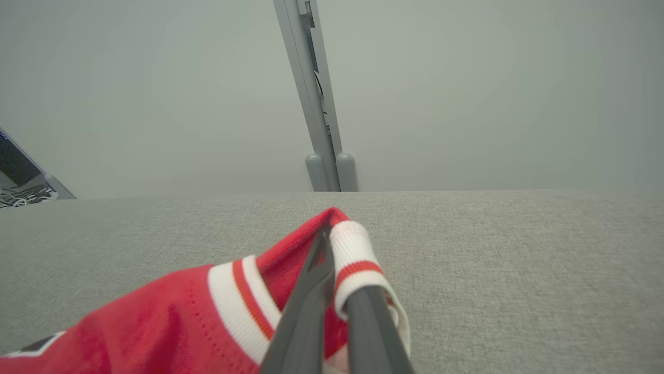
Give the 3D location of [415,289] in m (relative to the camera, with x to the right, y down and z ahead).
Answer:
(0.053, 0.051, 0.161)

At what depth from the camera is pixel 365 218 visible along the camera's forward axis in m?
0.22

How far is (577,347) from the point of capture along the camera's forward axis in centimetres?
12.0

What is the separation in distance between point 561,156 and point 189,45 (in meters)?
0.71

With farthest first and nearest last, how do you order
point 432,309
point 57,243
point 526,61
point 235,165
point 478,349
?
point 235,165
point 526,61
point 57,243
point 432,309
point 478,349

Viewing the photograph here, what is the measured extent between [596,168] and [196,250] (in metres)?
0.64

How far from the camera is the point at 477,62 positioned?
1.254 feet

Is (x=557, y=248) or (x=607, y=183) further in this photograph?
(x=607, y=183)

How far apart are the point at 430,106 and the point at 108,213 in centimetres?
51.3

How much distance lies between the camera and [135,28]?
47.0 centimetres

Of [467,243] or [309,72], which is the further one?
[309,72]

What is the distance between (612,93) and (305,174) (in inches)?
21.93

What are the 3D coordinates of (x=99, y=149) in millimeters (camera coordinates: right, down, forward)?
(-659, -168, 712)

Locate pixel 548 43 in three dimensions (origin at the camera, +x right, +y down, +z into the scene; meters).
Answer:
(0.308, -0.233, 0.346)

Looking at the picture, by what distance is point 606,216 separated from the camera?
0.594 ft

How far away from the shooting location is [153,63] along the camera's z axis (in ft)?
1.67

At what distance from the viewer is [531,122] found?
0.42 meters

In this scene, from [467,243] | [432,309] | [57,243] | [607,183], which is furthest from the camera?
[607,183]

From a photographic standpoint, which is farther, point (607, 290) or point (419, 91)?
point (419, 91)

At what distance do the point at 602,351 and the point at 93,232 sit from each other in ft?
1.48

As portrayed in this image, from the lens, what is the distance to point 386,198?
24.6 cm

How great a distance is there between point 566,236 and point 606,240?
0.02 metres

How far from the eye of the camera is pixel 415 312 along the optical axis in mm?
149
